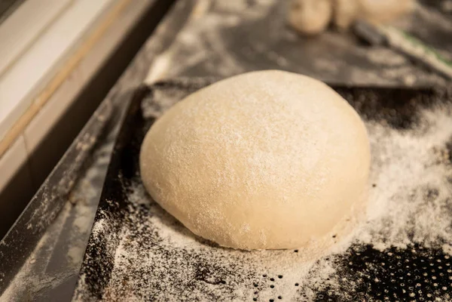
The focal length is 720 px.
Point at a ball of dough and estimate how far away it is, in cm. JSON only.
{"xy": [260, 161], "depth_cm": 67.8}
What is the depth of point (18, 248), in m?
0.685
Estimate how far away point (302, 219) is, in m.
0.681
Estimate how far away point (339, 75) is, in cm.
98.8
